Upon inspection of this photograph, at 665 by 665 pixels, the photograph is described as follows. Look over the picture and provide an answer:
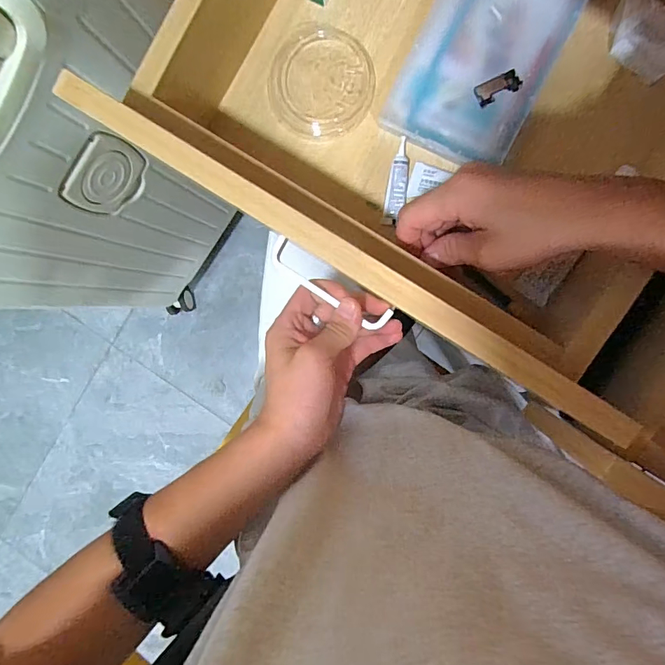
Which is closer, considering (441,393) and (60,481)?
(441,393)

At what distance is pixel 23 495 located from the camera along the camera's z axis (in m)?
1.09

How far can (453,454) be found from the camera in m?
0.30

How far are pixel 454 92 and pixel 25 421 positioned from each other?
1.21 m

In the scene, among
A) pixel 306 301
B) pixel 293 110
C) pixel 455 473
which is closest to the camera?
pixel 455 473

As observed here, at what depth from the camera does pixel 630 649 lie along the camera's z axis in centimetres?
16.6

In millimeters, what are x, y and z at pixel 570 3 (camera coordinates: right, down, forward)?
(179, -247, 325)

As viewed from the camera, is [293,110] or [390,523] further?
[293,110]

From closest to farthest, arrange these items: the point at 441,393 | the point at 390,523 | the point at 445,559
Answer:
the point at 445,559, the point at 390,523, the point at 441,393

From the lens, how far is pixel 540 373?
0.793 feet

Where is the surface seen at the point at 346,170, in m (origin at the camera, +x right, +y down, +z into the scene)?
(0.012, -0.137, 0.367)

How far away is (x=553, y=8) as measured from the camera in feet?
1.07

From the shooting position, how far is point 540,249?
0.842 ft

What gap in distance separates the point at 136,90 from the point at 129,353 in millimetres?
847

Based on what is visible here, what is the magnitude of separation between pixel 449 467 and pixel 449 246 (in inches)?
5.97

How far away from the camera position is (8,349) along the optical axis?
1.07 m

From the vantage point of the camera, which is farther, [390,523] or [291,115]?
[291,115]

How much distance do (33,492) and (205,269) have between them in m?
0.72

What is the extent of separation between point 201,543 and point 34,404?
1034mm

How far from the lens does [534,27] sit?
332mm

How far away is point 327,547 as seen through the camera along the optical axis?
244 mm

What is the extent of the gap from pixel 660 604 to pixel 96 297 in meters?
0.72

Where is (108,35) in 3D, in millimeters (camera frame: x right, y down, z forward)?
(-216, -287, 418)
